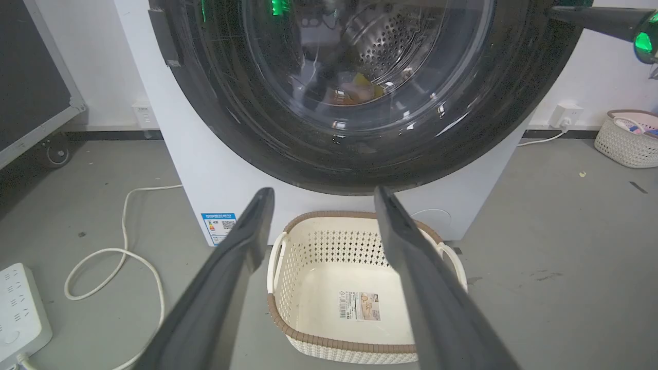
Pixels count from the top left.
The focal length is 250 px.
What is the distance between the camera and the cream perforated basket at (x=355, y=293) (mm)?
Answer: 532
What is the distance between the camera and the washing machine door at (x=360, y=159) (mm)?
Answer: 398
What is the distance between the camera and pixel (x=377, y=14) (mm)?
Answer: 345
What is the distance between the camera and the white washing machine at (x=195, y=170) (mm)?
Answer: 442
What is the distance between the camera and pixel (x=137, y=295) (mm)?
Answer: 520
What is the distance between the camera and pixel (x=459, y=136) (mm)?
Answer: 375
